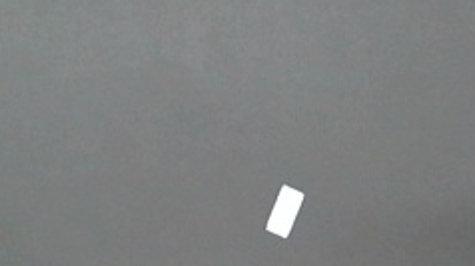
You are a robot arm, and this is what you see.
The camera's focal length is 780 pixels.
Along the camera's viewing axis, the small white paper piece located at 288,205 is 576 mm out.
